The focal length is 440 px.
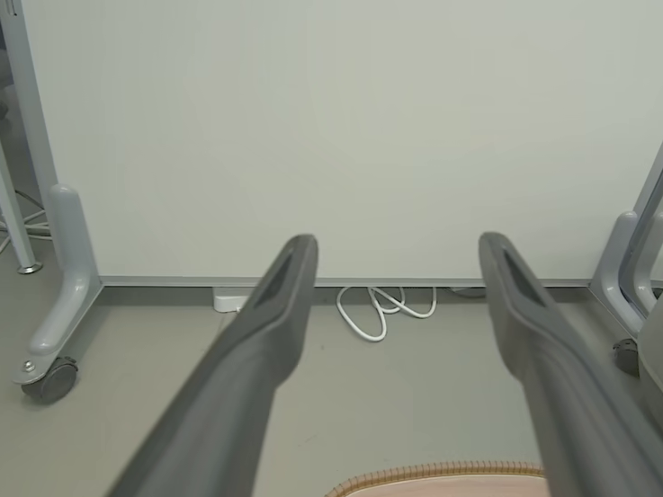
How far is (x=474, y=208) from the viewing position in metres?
0.736

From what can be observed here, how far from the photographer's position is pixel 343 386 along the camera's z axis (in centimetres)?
71.9

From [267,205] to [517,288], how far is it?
668mm

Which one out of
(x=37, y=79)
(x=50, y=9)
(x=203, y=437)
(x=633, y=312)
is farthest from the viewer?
(x=633, y=312)

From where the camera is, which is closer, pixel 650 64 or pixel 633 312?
pixel 650 64

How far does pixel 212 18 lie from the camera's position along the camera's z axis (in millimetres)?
576

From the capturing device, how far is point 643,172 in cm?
69.6

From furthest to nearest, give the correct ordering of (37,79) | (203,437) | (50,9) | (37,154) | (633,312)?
(633,312) > (37,154) > (37,79) > (50,9) > (203,437)

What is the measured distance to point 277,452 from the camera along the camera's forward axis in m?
0.629

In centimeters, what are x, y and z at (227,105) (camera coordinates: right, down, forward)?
(-14.5, -20.3, 64.1)

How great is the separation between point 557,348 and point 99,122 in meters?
0.715

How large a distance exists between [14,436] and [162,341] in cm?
21.6

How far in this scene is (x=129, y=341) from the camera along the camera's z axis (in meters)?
0.792

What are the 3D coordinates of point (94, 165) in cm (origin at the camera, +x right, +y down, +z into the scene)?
(-33.9, -12.2, 69.4)

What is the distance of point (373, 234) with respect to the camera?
763 mm

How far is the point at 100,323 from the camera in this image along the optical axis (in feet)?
2.699

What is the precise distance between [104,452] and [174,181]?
1.232 ft

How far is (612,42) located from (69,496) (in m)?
0.945

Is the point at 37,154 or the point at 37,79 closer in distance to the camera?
the point at 37,79

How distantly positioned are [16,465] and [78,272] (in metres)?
0.280

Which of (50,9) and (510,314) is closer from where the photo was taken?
(510,314)

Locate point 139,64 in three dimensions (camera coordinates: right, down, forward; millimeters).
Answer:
(-251, -246, 611)

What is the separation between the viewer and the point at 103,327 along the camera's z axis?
81.6cm
